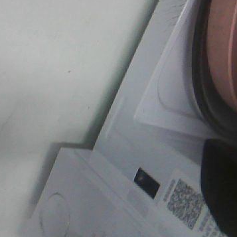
Quick one: in the hand's frame, is the round knob at (x=54, y=219) up or down from the tool line, and how far? -> down: 111mm
how much do we shift the wrist sideways to center the fingers on the round knob at (x=54, y=219) -> left: 9mm
What is the forward (approach-axis) distance from the jaw tips to the round knob at (x=54, y=219)? -> 93mm
